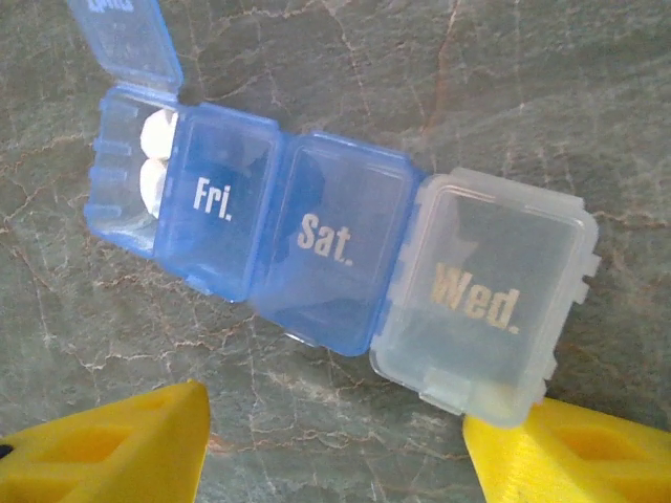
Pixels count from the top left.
Give the end-effector-frame move to the blue pill box located at <336, 253>, all three parts. Report lengths in cm. Answer in JSON. Count right and down and forward as positive.
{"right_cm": -0.1, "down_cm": -3.5, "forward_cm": 0.6}
